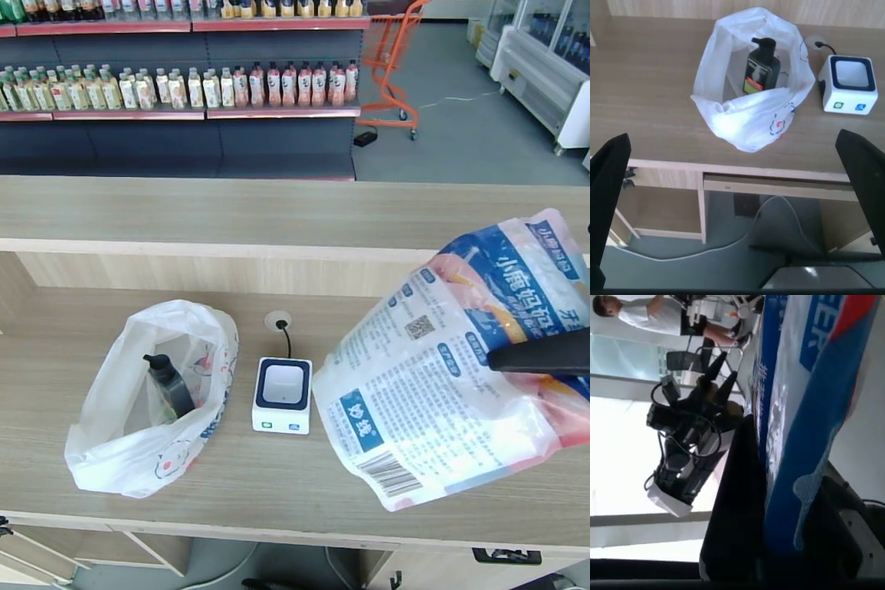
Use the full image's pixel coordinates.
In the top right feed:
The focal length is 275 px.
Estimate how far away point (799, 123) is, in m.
0.548
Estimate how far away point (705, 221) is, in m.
0.850
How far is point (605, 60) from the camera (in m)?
0.647
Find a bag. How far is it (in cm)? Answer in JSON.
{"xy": [760, 106], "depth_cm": 43.4}
